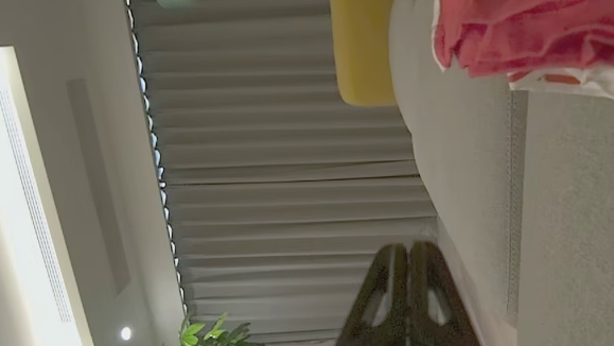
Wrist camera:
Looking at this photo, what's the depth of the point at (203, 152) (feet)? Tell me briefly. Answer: 13.3 ft or so.
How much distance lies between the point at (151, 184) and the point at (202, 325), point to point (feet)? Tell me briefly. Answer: Around 3.6 ft, point to point.
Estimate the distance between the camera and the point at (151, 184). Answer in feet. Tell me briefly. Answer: Maybe 13.4 ft.
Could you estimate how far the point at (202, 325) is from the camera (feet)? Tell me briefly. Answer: About 13.0 ft from the camera.
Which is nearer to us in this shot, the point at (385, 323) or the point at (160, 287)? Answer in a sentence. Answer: Pretty sure it's the point at (385, 323).
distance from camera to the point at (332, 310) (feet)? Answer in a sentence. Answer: That's 13.9 ft.
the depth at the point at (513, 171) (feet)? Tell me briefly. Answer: Roughly 1.9 ft from the viewpoint.
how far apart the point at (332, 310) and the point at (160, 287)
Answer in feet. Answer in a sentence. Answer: It comes to 4.4 ft.
